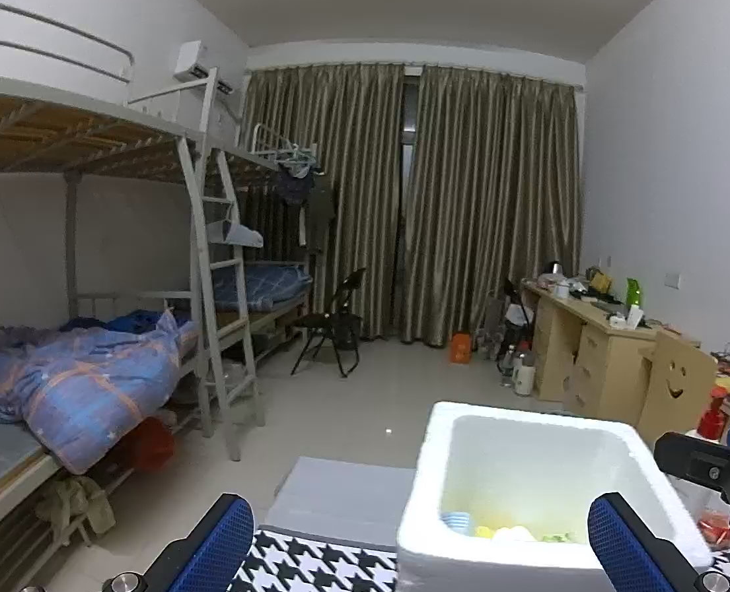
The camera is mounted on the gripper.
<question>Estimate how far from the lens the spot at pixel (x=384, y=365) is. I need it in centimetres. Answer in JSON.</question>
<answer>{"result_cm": 320.7}</answer>
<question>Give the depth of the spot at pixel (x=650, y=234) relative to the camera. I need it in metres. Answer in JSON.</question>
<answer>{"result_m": 2.177}</answer>
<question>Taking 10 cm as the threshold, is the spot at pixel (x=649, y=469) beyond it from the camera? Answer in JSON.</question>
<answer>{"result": true}</answer>
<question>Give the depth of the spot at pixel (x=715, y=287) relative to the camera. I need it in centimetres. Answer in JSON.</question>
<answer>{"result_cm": 146.1}</answer>
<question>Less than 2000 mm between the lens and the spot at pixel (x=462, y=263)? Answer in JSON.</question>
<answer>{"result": false}</answer>
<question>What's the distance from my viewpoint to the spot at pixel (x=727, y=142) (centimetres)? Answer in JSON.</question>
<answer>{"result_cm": 133.0}</answer>
